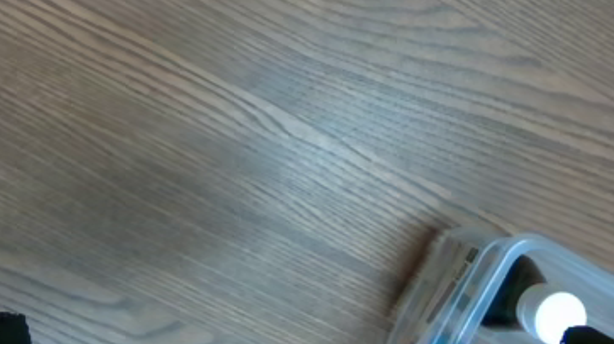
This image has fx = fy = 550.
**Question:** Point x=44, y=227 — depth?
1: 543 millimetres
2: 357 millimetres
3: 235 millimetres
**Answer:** 2

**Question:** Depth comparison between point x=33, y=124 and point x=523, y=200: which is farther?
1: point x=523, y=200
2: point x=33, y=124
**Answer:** 1

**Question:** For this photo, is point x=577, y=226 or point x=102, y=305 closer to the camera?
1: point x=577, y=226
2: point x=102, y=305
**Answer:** 2

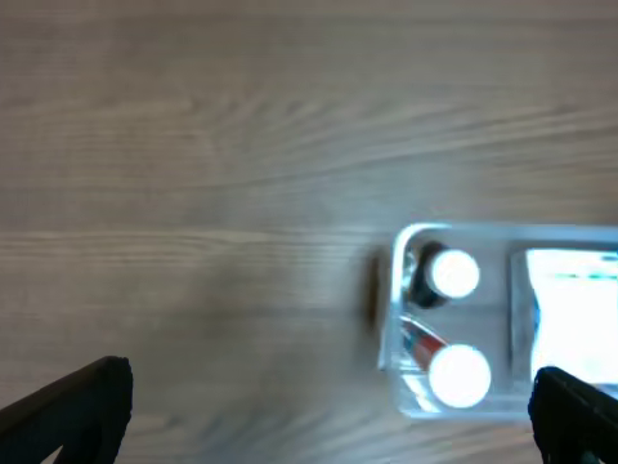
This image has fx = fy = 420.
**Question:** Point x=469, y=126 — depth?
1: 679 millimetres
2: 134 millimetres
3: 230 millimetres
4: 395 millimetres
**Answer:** 4

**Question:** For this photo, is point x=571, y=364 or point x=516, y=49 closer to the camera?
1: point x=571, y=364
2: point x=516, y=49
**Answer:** 1

